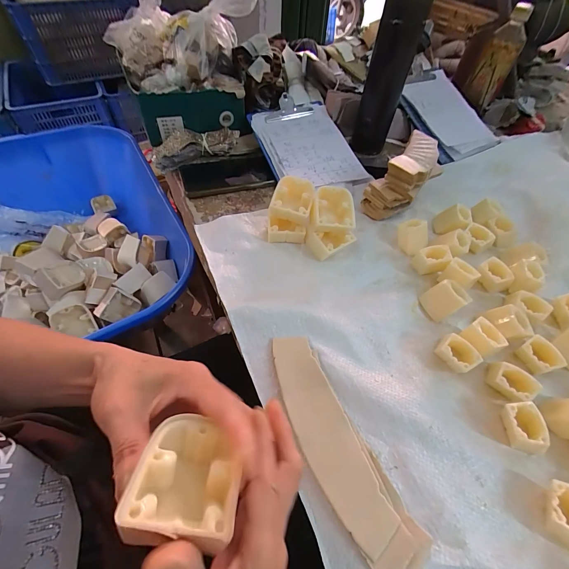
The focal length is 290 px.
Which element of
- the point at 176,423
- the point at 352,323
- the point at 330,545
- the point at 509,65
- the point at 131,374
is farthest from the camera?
the point at 509,65

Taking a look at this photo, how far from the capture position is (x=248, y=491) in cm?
16.2

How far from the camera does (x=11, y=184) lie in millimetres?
689

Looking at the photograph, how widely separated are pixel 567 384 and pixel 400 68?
1.658ft

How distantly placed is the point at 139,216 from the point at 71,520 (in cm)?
70.3

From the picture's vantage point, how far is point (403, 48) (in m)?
0.458

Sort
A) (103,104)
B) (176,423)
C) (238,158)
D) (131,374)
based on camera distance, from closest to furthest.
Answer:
1. (176,423)
2. (131,374)
3. (238,158)
4. (103,104)

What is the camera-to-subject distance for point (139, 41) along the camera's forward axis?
1.644 feet

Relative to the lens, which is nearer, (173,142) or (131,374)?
(131,374)

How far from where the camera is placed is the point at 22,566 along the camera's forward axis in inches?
7.27

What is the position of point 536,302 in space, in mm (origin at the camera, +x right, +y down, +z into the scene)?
(291, 21, 337)

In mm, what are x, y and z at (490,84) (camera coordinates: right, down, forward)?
(440, -427, 623)

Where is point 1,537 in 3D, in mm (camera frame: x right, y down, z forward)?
(-172, 154, 177)

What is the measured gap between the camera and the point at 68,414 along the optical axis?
0.353 m

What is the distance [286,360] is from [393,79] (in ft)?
1.639

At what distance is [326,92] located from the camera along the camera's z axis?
0.546 metres

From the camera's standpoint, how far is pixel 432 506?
240mm

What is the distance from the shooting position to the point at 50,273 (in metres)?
0.465

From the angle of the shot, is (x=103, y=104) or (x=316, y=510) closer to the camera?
(x=316, y=510)

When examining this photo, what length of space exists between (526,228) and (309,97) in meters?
0.435

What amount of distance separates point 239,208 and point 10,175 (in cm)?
63.2

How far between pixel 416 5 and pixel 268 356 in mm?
518

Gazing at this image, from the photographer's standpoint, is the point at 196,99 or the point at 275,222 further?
the point at 196,99
